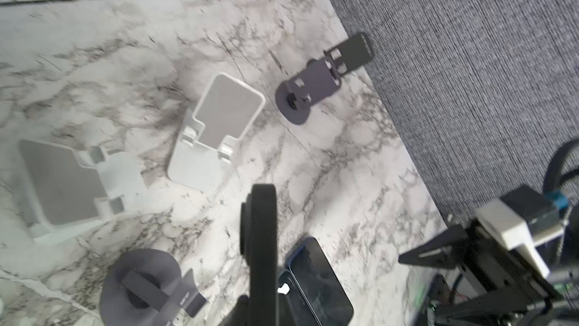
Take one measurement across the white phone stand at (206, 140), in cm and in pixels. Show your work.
Real span: about 14.8 cm
Opposite edges: (182, 184), (240, 81)
Span in the image = sqrt((240 - 182)^2 + (184 - 81)^2) = 118 px
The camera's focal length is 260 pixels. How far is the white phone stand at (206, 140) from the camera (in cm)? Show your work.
Depth = focal length * real span / span in the image = 260 * 14.8 / 118 = 32.6 cm
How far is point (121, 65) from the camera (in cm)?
34.0
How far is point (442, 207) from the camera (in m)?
0.753
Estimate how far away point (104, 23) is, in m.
0.342
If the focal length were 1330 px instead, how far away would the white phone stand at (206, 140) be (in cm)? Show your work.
Depth = focal length * real span / span in the image = 1330 * 14.8 / 118 = 166.8 cm
